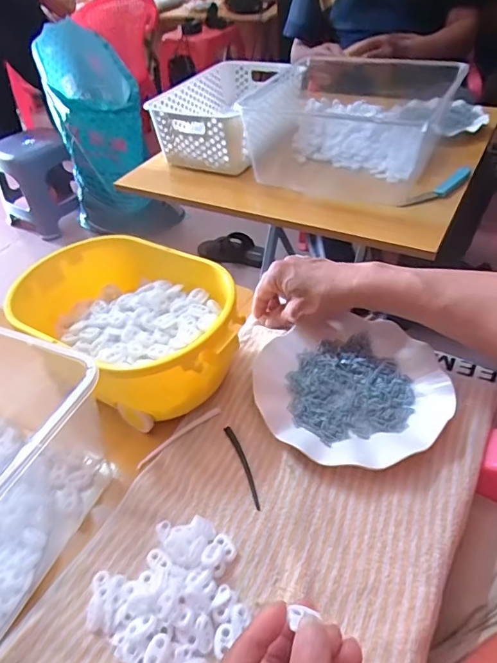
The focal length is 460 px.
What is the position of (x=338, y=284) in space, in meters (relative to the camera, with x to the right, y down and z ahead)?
(0.089, -0.046, 0.452)

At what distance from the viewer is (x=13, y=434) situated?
433 millimetres

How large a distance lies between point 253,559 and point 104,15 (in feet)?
6.802

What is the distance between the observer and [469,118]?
94.2cm

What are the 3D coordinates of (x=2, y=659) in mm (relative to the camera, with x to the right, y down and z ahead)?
(-173, 231, 322)

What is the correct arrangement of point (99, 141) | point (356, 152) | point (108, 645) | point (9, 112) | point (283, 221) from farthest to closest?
point (9, 112), point (99, 141), point (356, 152), point (283, 221), point (108, 645)

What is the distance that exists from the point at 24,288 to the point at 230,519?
12.46 inches

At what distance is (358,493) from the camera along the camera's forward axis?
15.23 inches

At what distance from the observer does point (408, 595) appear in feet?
1.088

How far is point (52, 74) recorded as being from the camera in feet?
4.258

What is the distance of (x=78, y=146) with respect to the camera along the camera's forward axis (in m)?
1.338

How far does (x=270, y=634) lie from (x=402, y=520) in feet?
0.534

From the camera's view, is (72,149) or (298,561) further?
(72,149)

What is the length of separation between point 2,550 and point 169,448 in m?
0.154

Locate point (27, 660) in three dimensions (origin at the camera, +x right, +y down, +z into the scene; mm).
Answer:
(-157, 234, 325)

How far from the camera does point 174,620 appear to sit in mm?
322

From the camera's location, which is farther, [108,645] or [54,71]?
[54,71]

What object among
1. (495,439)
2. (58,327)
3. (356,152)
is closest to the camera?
(495,439)

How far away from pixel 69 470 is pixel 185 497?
4.31 inches

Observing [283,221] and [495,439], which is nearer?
[495,439]

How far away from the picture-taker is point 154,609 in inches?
12.84

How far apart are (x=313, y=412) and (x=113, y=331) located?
0.226 metres

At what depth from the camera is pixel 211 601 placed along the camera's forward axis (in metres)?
0.331
